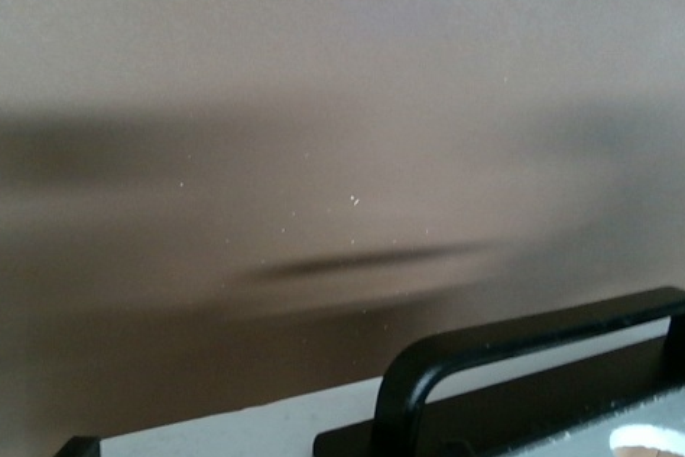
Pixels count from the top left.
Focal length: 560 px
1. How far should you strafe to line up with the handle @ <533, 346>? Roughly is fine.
I'd say 3 inches right.
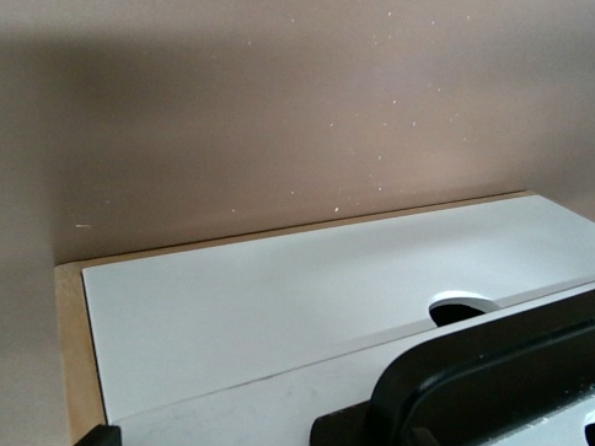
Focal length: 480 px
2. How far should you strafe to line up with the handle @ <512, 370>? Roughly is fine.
I'd say 4 inches right.
